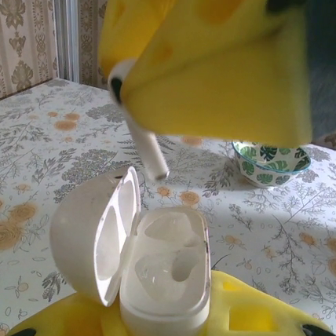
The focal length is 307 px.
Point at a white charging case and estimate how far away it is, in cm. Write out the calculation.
Position in the image: (166, 283)
Edges: (81, 184), (204, 332)
Size in pixels = √((204 - 81)² + (332 - 184)²) = 192 px
Actual size ≈ 4.5 cm
Distance = focal length × actual size / size in pixels = 307 × 4.5 / 192 = 7.2 cm
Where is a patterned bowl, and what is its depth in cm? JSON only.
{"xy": [272, 161], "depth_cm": 51.7}
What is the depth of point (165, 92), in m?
0.059
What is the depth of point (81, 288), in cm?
6.4
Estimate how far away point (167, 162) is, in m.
0.508
